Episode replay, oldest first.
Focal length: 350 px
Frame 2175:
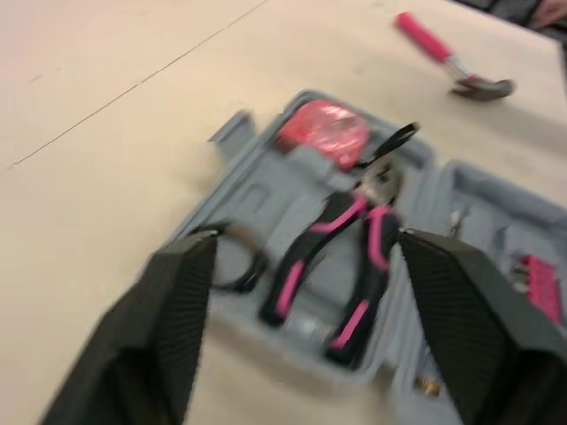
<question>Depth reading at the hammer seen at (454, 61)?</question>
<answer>417 mm.</answer>
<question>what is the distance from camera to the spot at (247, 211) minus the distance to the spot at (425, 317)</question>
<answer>126 mm.</answer>
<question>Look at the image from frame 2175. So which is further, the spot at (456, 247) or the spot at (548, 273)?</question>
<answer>The spot at (548, 273).</answer>
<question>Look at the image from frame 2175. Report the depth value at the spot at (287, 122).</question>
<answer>258 mm.</answer>
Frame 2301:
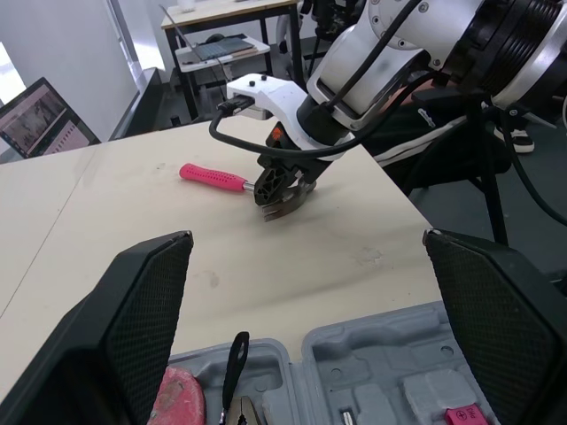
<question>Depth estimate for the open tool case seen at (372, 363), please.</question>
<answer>212 mm.</answer>
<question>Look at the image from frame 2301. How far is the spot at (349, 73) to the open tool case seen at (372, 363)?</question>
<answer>201 mm.</answer>
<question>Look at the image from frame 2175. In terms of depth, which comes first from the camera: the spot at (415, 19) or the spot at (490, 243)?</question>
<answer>The spot at (490, 243).</answer>
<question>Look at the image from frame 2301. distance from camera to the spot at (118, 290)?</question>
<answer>65 mm.</answer>
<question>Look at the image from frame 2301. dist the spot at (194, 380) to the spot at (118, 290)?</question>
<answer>171 mm.</answer>
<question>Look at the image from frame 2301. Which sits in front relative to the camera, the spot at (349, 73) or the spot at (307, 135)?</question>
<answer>The spot at (349, 73).</answer>
